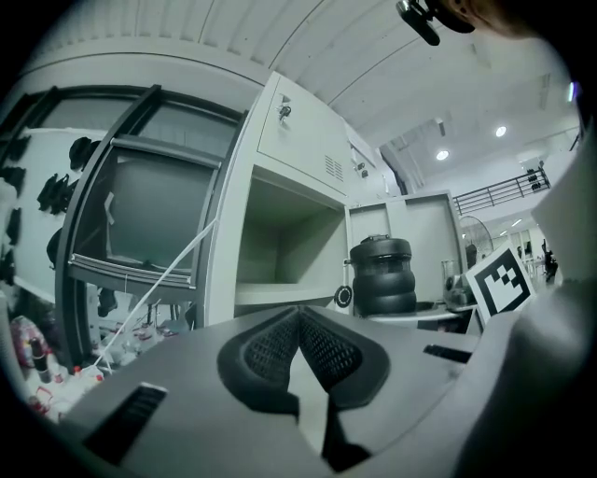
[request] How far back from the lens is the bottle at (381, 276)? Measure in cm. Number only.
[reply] 14.5
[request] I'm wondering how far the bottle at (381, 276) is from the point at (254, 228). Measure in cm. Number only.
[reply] 56.9
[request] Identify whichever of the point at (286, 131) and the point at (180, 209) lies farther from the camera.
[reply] point at (180, 209)
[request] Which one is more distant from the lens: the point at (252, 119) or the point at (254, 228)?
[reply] point at (254, 228)
